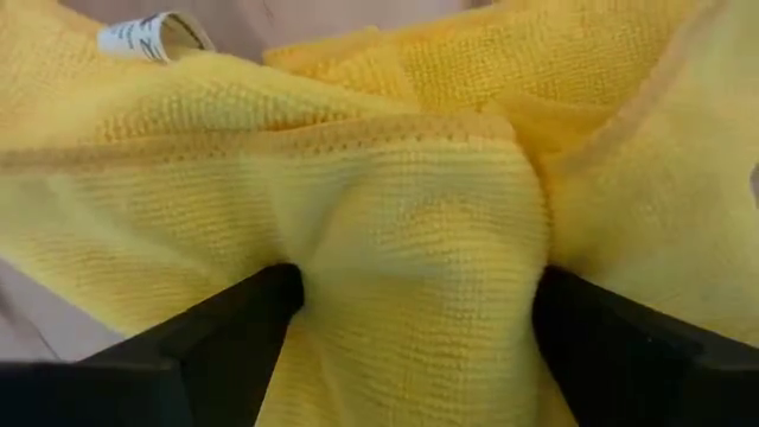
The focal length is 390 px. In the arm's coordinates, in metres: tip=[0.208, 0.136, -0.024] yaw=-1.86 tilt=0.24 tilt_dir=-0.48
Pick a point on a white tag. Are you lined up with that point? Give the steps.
White tag: pixel (152, 33)
Going straight down, the gripper lands at: (417, 279)
Gap right in the image ~ -0.063 m
Gap up in the image ~ 0.061 m
Image right, in the arm's axes = (cos(yaw), sin(yaw)) = (cos(-1.86), sin(-1.86)) = (-0.285, -0.958)
Image up, in the arm's axes = (-sin(yaw), cos(yaw)) = (0.958, -0.285)
Move = gap right * image right + gap up * image up = -0.063 * (-0.285, -0.958) + 0.061 * (0.958, -0.285) = (0.076, 0.043) m
Goal = tip + move = (0.208, 0.136) + (0.076, 0.043) = (0.284, 0.179) m
Length of the move = sqrt(0.076**2 + 0.043**2) = 0.087 m
Lined up (within 0.02 m)? 0.087 >= 0.02, so no
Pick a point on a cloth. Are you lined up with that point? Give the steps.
Cloth: pixel (415, 273)
Going straight down, the gripper lands at: (417, 279)
Gap right in the image ~ -0.004 m
Gap up in the image ~ 0.008 m
Image right, in the arm's axes = (cos(yaw), sin(yaw)) = (cos(-1.86), sin(-1.86)) = (-0.285, -0.958)
Image up, in the arm's axes = (-sin(yaw), cos(yaw)) = (0.958, -0.285)
Move = gap right * image right + gap up * image up = -0.004 * (-0.285, -0.958) + 0.008 * (0.958, -0.285) = (0.009, 0.002) m
Goal = tip + move = (0.208, 0.136) + (0.009, 0.002) = (0.217, 0.138) m
Length of the move = sqrt(0.009**2 + 0.002**2) = 0.009 m
Lined up (within 0.02 m)? 0.009 < 0.02, so yes
